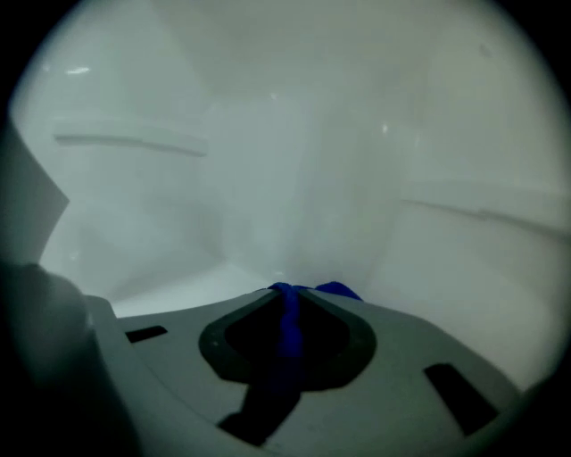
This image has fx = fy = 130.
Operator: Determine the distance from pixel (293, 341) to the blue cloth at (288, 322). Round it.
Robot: around 0.02 meters
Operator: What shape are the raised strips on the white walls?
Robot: They are long, narrow and roughly straight.
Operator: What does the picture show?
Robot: A grey gripper with dark cutouts holds something blue in front of smooth white surfaces, seen through a round, dark-edged lens view.
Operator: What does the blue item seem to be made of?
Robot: It seems to be made of soft fabric.
